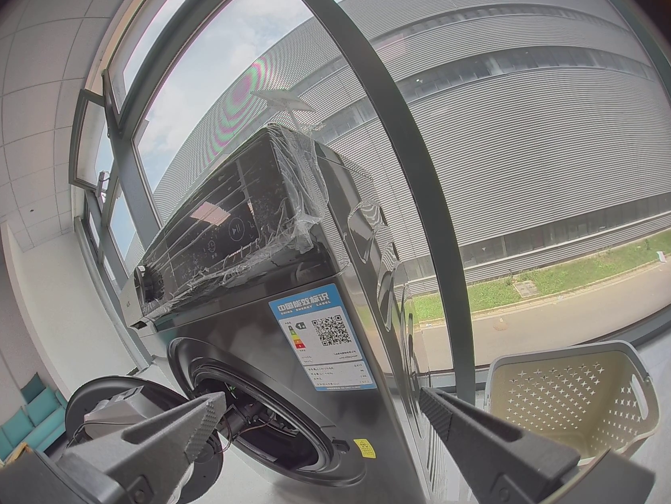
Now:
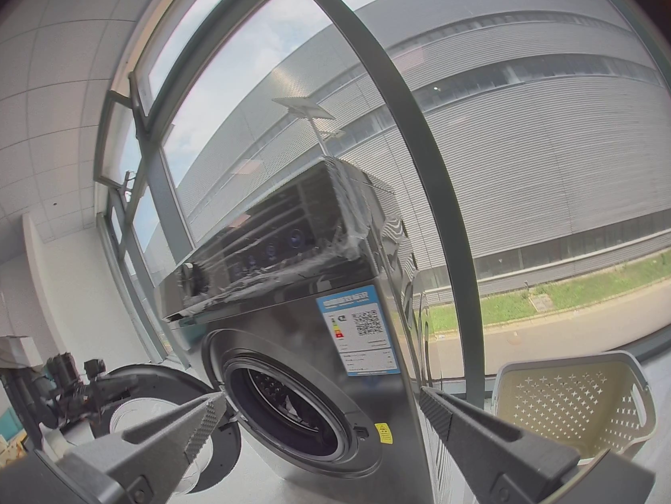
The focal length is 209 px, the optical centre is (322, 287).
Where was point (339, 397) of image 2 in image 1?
[311, 411]
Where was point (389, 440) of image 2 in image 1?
[371, 455]
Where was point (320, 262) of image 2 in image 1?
[265, 257]
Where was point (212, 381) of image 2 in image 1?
[186, 390]
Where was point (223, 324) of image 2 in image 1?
[182, 331]
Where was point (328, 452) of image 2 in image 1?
[310, 462]
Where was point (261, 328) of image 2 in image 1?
[218, 336]
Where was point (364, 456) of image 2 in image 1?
[348, 465]
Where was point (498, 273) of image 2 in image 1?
[482, 261]
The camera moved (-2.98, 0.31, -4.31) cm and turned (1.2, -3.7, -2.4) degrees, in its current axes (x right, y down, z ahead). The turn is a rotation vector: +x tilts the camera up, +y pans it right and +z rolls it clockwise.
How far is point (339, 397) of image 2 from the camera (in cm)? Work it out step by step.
Same point in image 1: (311, 411)
Lens distortion: too large to triangulate
Estimated depth ≈ 28.5 cm
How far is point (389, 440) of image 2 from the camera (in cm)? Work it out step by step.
Same point in image 1: (371, 455)
Lens distortion: too large to triangulate
Estimated depth ≈ 27.1 cm
